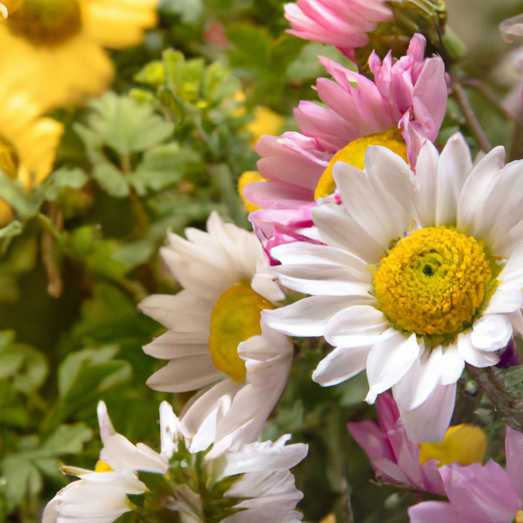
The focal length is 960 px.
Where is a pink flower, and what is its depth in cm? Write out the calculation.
Pixel: (346, 123)
Edge pixels: (247, 200), (440, 59)
Apparent size = √((440 - 247)² + (200 - 59)²) = 239 px
Real size ≈ 3.8 cm
Distance = focal length · real size / apparent size = 960 · 3.8 / 239 = 15.3 cm
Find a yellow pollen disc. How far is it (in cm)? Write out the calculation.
Pixel: (433, 282)
Edge pixels: (378, 307), (486, 257)
Apparent size = √((486 - 378)² + (307 - 257)²) = 119 px
Real size ≈ 1.8 cm
Distance = focal length · real size / apparent size = 960 · 1.8 / 119 = 14.5 cm
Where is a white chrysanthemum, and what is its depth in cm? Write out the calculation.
Pixel: (219, 336)
Edge pixels: (211, 215), (232, 449)
Apparent size = √((232 - 211)² + (449 - 215)²) = 235 px
Real size ≈ 4.1 cm
Distance = focal length · real size / apparent size = 960 · 4.1 / 235 = 16.7 cm
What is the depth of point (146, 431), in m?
0.19
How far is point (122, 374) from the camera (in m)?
0.20
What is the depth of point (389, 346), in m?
0.14
